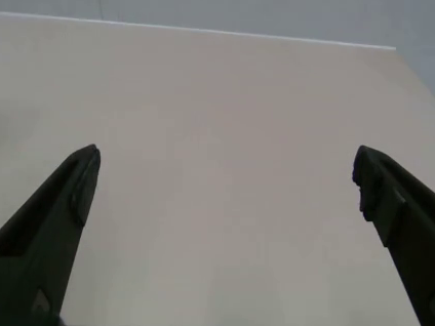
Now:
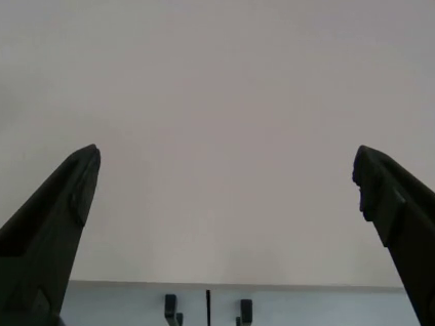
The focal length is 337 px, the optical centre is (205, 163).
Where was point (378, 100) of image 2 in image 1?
[331, 166]
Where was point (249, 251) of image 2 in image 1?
[211, 300]
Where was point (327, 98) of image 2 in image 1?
[288, 162]
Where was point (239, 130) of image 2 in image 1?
[208, 186]
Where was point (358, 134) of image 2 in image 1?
[313, 195]
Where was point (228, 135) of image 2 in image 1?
[197, 190]
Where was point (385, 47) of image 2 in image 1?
[338, 120]
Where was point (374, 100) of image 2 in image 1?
[328, 166]
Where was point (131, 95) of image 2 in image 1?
[111, 147]
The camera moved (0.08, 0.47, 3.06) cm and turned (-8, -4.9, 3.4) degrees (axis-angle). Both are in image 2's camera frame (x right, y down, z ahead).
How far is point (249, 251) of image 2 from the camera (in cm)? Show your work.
In image 1: (211, 300)
Lens distortion: small
With the camera's turn undone = (211, 300) rotated by (8, 4.9, -3.4) degrees = (246, 247)
Disparity in y = 247 - 251 = -4 px, too small to triangulate
Estimated depth ~ 26.5 cm
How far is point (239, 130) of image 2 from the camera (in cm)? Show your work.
In image 1: (208, 186)
Lens distortion: small
With the camera's turn undone = (208, 186) rotated by (8, 4.9, -3.4) degrees = (237, 138)
Disparity in y = 138 - 130 = 8 px, too small to triangulate
Estimated depth ~ 32.9 cm
